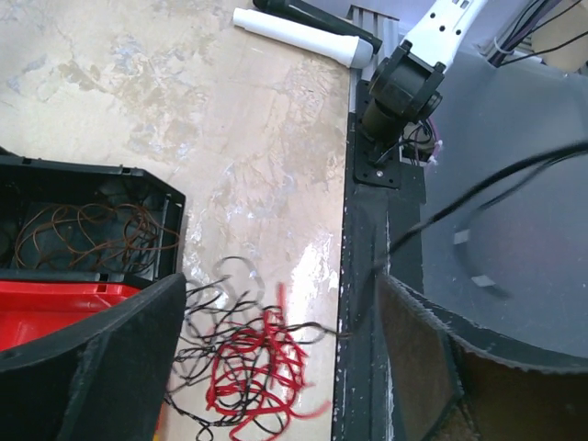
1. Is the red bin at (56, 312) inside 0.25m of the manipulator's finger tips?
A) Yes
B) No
B
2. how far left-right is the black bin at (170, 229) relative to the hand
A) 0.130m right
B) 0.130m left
B
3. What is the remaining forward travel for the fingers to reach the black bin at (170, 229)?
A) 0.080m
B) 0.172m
B
